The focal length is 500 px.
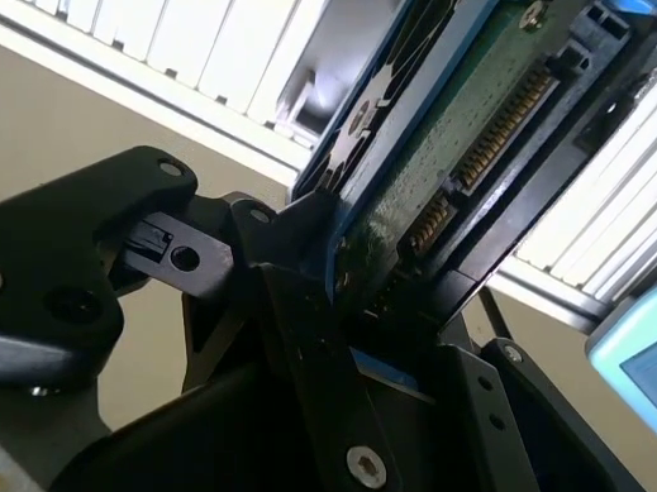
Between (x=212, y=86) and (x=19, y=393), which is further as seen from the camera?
(x=212, y=86)

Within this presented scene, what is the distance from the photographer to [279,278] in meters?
0.095

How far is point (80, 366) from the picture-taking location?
0.065m

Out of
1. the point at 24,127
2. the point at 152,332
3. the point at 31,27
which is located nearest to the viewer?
the point at 31,27

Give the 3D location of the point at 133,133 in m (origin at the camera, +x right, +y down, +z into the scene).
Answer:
(-0.471, -0.272, 1.213)

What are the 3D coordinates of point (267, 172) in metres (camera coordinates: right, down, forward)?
(-0.049, -0.060, 0.410)

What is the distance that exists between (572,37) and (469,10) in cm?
3.8

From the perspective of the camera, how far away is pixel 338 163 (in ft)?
0.535

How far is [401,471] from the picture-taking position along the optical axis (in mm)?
78

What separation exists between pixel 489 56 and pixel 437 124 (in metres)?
0.018

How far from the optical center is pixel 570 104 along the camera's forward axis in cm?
9.0

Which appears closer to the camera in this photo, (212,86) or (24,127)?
(212,86)

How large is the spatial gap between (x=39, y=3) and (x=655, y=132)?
1.524 ft

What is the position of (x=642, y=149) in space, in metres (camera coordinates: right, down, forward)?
(0.248, -0.076, 0.391)

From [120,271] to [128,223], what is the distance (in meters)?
0.014

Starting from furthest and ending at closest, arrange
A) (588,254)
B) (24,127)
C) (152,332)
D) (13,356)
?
1. (152,332)
2. (24,127)
3. (588,254)
4. (13,356)

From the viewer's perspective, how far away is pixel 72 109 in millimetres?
1190

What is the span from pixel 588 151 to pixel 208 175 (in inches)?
48.49

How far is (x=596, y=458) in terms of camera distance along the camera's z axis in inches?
3.72

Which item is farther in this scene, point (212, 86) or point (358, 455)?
point (212, 86)

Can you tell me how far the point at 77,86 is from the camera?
116.3 cm

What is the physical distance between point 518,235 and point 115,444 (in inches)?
3.18

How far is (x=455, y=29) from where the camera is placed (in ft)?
0.395
